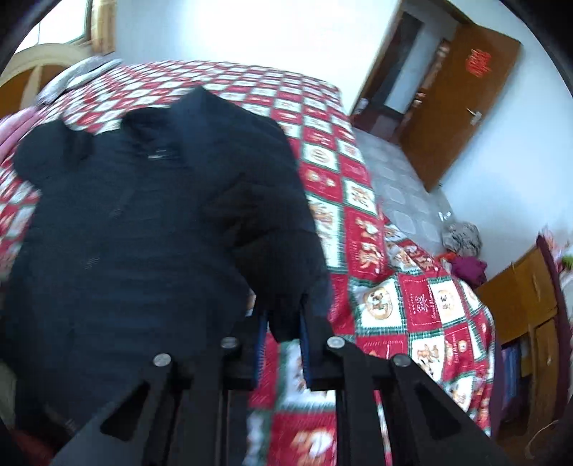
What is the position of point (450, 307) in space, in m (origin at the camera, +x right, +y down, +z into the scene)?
(0.306, 0.114, 0.299)

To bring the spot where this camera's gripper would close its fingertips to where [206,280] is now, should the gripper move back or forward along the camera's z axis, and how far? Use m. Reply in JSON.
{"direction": "forward", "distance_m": 0.074}

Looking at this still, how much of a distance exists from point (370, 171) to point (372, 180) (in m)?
0.14

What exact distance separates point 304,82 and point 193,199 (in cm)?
93.5

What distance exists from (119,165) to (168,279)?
21.3cm

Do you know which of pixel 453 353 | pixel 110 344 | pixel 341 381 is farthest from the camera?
pixel 453 353

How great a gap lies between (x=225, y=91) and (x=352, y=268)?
66.4 cm

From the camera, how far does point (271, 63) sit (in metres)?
1.42

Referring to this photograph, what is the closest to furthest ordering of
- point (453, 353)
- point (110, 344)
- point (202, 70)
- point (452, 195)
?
point (110, 344), point (453, 353), point (202, 70), point (452, 195)

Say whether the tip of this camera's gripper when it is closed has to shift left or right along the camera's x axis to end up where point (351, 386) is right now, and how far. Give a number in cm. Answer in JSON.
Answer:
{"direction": "right", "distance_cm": 1.9}

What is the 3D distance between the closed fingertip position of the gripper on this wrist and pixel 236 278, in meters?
0.10

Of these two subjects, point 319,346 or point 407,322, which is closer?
point 319,346

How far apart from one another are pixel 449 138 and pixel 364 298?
2.10 m

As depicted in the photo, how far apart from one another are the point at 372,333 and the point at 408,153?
2543 millimetres

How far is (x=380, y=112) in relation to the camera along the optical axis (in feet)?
9.55

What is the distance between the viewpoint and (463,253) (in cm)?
117.2

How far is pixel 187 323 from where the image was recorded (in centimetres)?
17.3

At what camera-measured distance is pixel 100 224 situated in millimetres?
203

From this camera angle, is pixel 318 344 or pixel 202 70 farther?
pixel 202 70

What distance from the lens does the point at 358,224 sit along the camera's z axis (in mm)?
349

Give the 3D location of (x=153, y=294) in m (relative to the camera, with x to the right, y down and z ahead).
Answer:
(-0.120, 0.047, 0.177)

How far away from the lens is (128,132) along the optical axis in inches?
10.41

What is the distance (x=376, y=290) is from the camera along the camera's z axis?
28.3 cm

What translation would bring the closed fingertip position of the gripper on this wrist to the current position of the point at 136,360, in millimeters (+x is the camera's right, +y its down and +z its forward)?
(-126, 63, 10)

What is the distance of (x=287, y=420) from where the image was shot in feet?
0.56

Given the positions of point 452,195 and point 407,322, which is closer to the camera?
point 407,322

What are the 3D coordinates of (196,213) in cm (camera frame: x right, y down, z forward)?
(-9.8, -3.5, 23.8)
